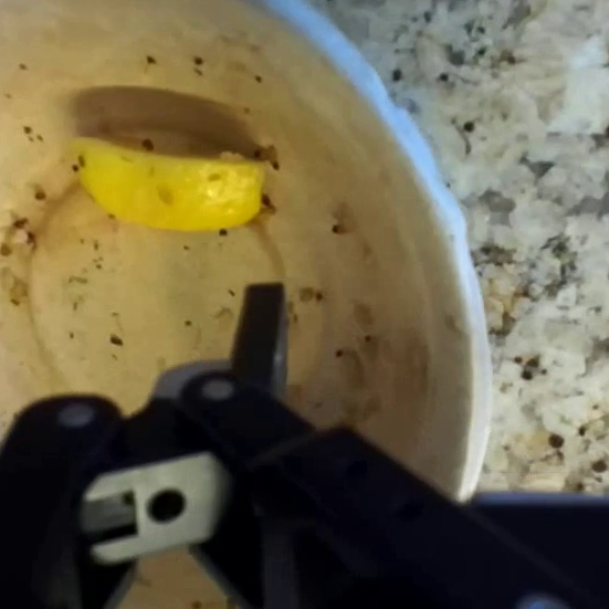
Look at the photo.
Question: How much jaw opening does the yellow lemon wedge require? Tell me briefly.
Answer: Somewhere near 2.1 cm.

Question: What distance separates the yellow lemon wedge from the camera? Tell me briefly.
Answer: Its depth is about 21.9 cm.

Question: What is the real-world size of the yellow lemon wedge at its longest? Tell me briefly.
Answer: close to 5.3 cm

